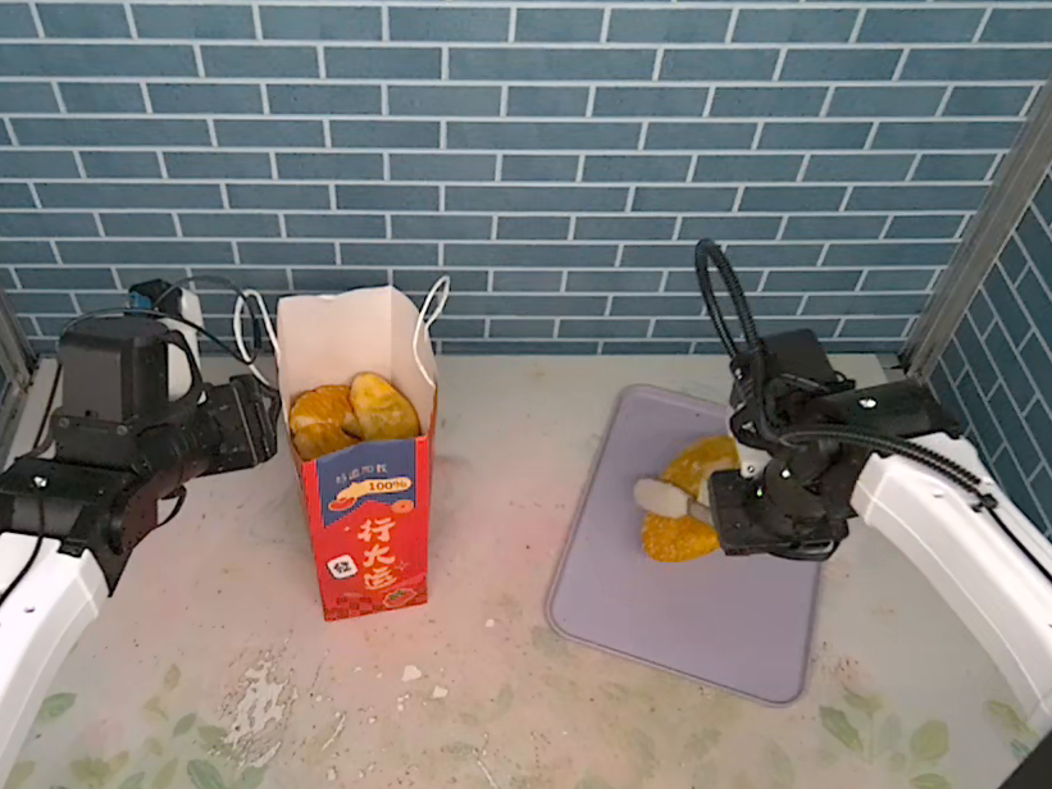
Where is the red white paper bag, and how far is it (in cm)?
(354, 373), 102.5 cm
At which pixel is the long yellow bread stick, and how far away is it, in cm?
(377, 410), 98.7 cm
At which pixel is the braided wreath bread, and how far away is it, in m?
(317, 429), 0.965 m
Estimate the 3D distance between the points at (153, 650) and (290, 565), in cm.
16.8
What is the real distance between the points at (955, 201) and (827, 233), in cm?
14.4
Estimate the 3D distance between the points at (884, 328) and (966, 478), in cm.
80.2
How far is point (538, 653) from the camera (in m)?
0.974
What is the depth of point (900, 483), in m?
0.558
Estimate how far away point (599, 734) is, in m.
0.922
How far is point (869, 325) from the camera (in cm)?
124.9
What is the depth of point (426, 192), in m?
1.095
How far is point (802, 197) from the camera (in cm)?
109.4
